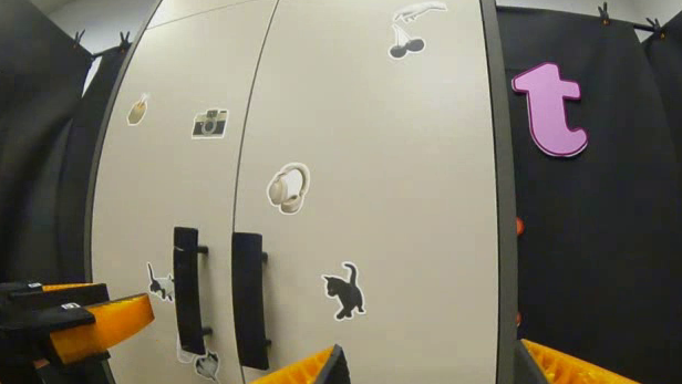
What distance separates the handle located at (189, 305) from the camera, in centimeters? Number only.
31.0
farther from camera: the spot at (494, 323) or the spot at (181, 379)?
spot at (181, 379)
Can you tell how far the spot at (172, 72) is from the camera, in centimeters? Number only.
42.7
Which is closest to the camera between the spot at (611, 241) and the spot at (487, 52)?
spot at (487, 52)
